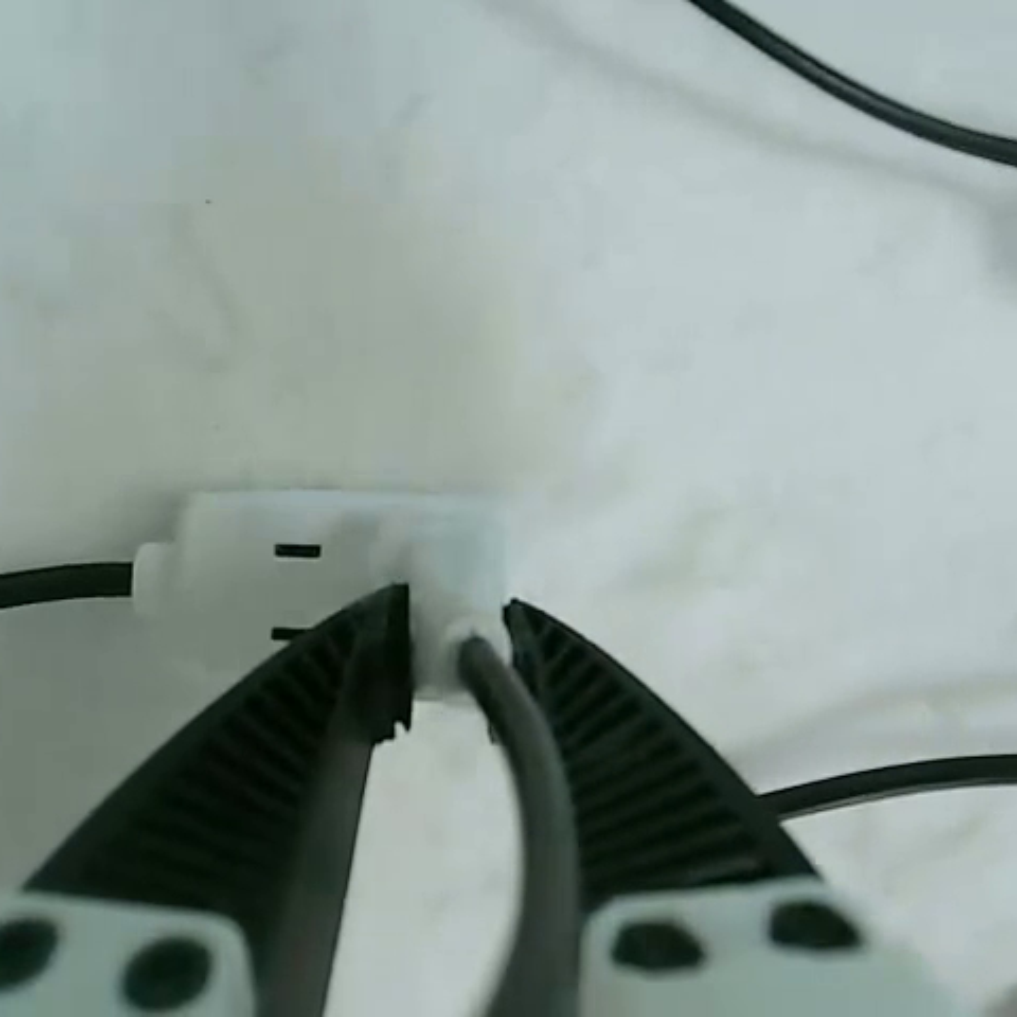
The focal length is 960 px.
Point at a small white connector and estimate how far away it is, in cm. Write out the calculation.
Position in the image: (257, 566)
Edge pixels: (134, 584), (504, 598)
Span in the image = √((504 − 134)² + (598 − 584)²) = 370 px
Real span ≈ 6.0 cm
Depth = focal length × real span ÷ span in the image = 960 × 6.0 ÷ 370 = 15.6 cm
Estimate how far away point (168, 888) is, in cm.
8.5
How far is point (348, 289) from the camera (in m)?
0.160
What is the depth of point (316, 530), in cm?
14.6
